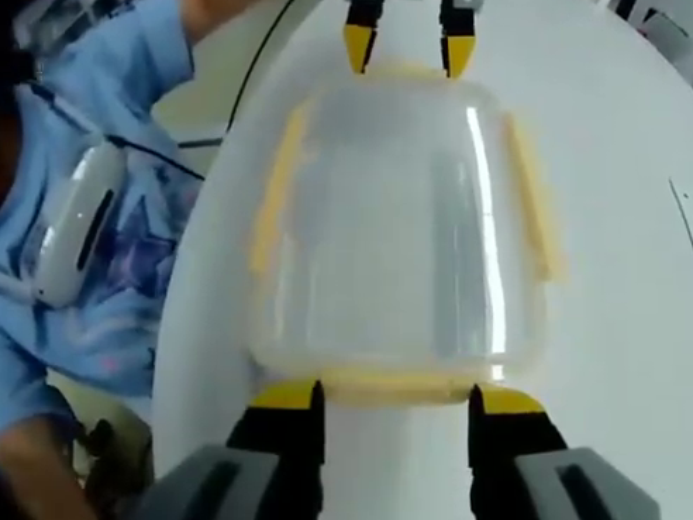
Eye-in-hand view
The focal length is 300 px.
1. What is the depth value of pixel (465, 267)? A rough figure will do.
Its depth is about 20 centimeters.
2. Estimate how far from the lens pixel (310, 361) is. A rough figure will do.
19 centimeters.
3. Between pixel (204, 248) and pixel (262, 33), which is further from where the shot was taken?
My answer is pixel (262, 33).
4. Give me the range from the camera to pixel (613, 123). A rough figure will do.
It's about 25 centimeters away.
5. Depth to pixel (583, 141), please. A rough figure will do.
About 24 centimeters from the camera.
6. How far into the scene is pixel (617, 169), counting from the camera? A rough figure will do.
It's 22 centimeters away.
